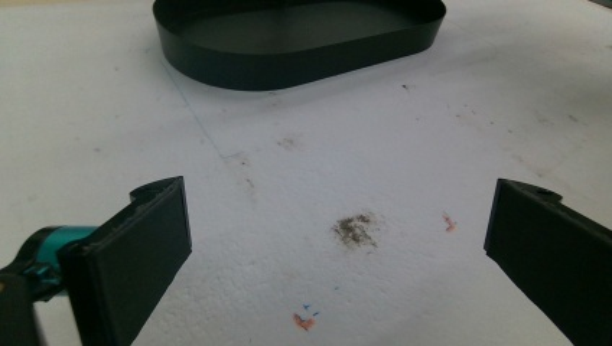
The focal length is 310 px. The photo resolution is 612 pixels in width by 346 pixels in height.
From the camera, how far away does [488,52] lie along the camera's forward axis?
0.337 meters

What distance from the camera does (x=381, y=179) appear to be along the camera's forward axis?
7.45 inches

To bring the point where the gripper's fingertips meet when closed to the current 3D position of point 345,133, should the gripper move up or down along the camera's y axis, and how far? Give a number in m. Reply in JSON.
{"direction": "up", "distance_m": 0.033}

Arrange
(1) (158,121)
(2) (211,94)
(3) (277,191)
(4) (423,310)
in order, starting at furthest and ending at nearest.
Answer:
(2) (211,94)
(1) (158,121)
(3) (277,191)
(4) (423,310)

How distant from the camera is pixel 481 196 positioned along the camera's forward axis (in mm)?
190

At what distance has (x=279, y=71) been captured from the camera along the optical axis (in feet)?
0.749

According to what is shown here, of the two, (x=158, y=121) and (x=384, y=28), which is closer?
(x=158, y=121)

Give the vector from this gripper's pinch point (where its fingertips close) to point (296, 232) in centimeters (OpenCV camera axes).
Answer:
(-1.5, 2.4, 4.5)

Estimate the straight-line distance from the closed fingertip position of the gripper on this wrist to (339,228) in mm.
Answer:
55

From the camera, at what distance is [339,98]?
0.241 meters

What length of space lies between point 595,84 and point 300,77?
30.7 cm

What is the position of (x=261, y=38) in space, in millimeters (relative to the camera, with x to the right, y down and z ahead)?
(-39, -124, 288)

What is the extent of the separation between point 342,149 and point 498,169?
10.7cm

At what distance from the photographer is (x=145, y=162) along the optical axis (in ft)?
0.573

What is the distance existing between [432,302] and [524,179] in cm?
12.0

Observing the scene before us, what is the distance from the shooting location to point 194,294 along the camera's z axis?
13.1cm

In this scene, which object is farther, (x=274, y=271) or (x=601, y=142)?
(x=601, y=142)

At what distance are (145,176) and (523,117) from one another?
0.284 meters

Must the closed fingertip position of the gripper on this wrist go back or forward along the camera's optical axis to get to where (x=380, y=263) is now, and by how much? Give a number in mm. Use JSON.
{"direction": "forward", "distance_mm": 40}

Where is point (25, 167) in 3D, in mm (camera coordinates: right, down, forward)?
(-146, -2, 162)

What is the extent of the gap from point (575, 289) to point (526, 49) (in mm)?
388

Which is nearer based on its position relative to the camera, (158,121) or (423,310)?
(423,310)

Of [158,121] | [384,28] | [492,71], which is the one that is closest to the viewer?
[158,121]

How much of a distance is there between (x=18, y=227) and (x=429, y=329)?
188 millimetres

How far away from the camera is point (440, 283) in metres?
0.149

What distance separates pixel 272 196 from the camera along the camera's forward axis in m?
0.170

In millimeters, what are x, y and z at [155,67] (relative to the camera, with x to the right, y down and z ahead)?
(-116, -82, 241)
